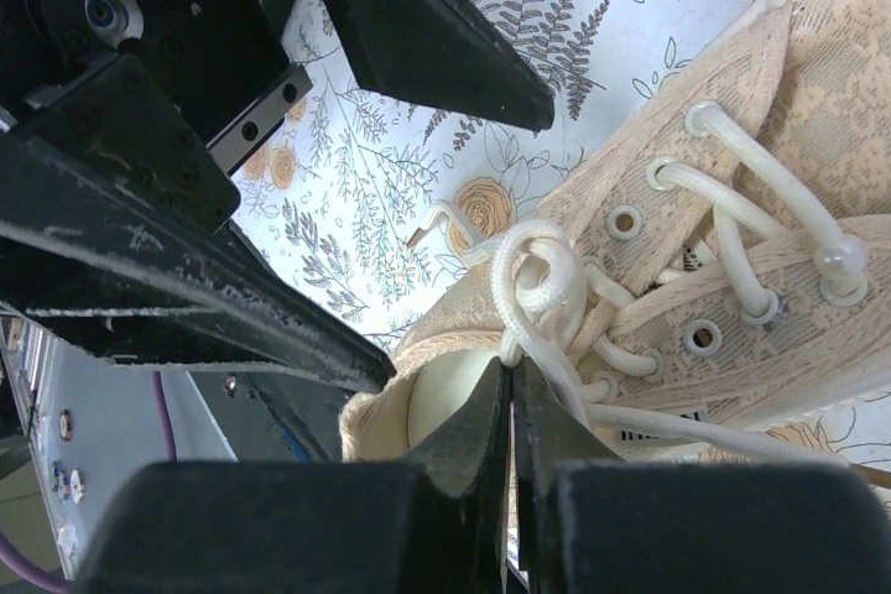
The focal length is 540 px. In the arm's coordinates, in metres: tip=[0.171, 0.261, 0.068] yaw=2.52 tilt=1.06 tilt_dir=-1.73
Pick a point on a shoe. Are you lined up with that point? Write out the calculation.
Shoe: pixel (859, 222)
Going straight down, the gripper lands at: (513, 368)
Gap right in the picture ~ 0.082 m
Gap up in the picture ~ 0.034 m
Picture right, in the arm's axes = (cos(yaw), sin(yaw)) = (cos(2.52), sin(2.52)) = (-0.813, 0.582)
Picture up, in the arm's axes = (-sin(yaw), cos(yaw)) = (-0.582, -0.813)
Move = gap right * picture right + gap up * picture up = 0.082 * (-0.813, 0.582) + 0.034 * (-0.582, -0.813) = (-0.086, 0.020) m
New position = tip + move = (0.171, 0.261) + (-0.086, 0.020) = (0.085, 0.281) m
Length of the move = sqrt((-0.086)**2 + 0.020**2) = 0.088 m
Lined up (within 0.02 m)? 0.088 >= 0.02, so no
